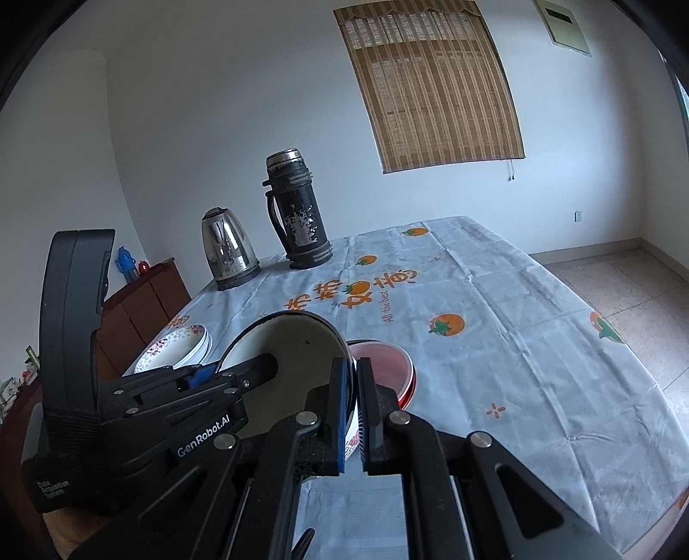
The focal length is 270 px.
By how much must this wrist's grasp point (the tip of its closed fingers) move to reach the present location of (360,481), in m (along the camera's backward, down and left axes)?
(-0.072, 0.134, -0.011)

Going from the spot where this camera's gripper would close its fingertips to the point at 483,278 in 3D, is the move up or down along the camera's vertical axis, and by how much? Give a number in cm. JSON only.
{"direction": "up", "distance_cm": 7.0}

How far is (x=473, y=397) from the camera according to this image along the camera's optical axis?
25.0 cm

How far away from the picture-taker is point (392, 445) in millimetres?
71

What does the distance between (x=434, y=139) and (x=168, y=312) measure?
2.752m

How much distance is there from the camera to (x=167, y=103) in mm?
1498

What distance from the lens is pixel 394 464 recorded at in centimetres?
6.5

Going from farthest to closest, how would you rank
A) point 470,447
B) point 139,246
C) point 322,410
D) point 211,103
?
point 139,246, point 211,103, point 322,410, point 470,447

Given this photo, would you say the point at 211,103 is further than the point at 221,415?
Yes

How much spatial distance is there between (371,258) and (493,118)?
5.935 ft

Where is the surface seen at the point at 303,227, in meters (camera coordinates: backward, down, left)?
(-0.687, -0.184, 0.117)

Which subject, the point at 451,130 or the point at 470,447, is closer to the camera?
the point at 470,447

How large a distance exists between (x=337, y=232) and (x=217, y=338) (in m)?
1.642

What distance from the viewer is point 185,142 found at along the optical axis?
1699 millimetres

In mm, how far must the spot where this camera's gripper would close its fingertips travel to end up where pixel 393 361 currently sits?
128

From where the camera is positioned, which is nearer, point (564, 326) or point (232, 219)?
point (564, 326)

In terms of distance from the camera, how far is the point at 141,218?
208.6 cm

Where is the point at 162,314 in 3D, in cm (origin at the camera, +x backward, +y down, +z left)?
(-205.5, 16.7, 173.5)

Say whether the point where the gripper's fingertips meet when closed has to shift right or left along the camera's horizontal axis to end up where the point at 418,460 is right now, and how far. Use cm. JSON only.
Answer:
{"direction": "right", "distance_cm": 1.8}

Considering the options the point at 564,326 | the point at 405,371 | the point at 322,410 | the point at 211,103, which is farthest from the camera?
the point at 211,103

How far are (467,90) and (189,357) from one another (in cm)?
224.9

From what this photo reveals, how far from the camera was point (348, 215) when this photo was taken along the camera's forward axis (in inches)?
77.01

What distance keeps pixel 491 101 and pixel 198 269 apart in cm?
297.5

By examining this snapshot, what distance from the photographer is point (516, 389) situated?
23.6 cm

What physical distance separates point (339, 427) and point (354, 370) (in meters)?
0.042

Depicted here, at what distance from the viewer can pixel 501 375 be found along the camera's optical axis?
26.1cm

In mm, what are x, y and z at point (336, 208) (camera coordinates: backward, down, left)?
(-1932, -668, 80)
